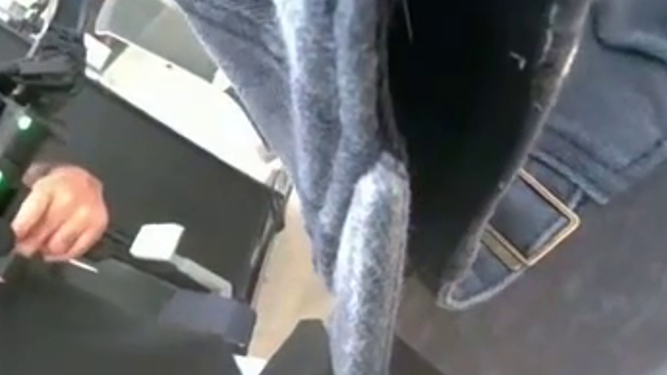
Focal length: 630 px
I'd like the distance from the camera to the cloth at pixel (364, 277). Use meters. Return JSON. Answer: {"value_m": 0.07}
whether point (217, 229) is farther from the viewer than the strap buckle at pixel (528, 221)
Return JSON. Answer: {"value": true}
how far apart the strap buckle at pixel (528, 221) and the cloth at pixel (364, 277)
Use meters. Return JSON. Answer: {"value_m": 0.12}
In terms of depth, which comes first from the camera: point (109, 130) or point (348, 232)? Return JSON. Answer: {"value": "point (348, 232)"}
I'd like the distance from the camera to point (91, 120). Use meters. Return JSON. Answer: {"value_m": 2.43}
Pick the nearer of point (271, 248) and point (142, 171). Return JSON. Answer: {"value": "point (142, 171)"}
